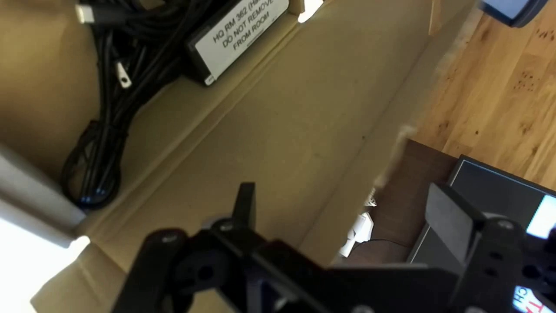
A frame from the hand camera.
Of the two, the spot at pixel (69, 74) and the spot at pixel (6, 44), the one nearest the camera is the spot at pixel (6, 44).
Relative to the camera, the spot at pixel (526, 14) sits at a depth of 1039 mm.
The z-distance from the camera to the spot at pixel (79, 85) is 198 mm.
In this image, the depth of the spot at pixel (94, 29) is roughly 183 mm.
In the real scene, the spot at pixel (6, 44) and the spot at pixel (526, 14) are separated by 1351 mm, point to point.
